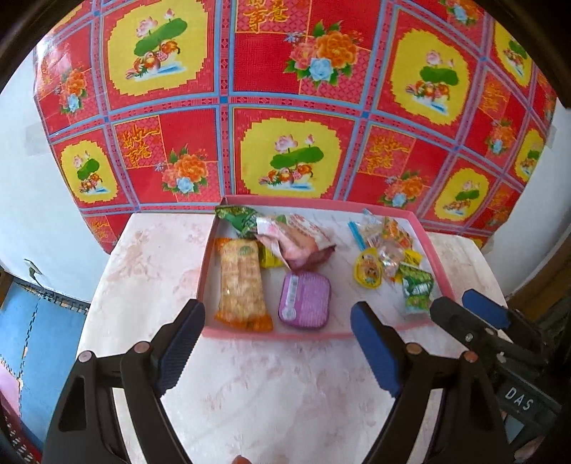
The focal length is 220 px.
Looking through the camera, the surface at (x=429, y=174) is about 23.7 centimeters away.
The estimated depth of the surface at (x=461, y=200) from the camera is 26.0 centimeters.
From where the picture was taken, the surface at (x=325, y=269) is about 24.3 centimeters away.
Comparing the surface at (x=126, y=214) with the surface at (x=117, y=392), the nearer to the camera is the surface at (x=117, y=392).
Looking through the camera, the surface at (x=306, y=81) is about 16.6 centimeters away.
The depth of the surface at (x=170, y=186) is 25.5 centimeters.
